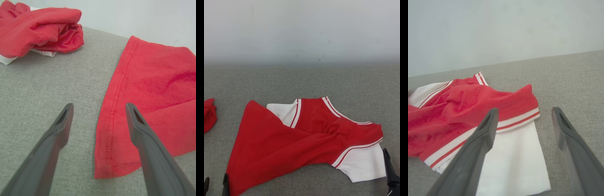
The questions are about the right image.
The camera sees the spot at (480, 58) at a depth of 60.5 centimetres.
A straight line from the garment at (437, 117) to the spot at (563, 129) would be 17.4 centimetres long.
The depth of the garment at (437, 117) is 19.7 centimetres.
Weighing the spot at (487, 189) against the spot at (475, 53) for camera distance, the nearer is the spot at (487, 189).
Looking through the camera, the spot at (492, 75) is about 31.9 centimetres away.
Straight-line distance, the spot at (480, 58) to the spot at (524, 118): 49.4 centimetres.
The spot at (432, 117) sits 19.8 centimetres from the camera.
The camera depth at the spot at (563, 129) is 7.6 centimetres.
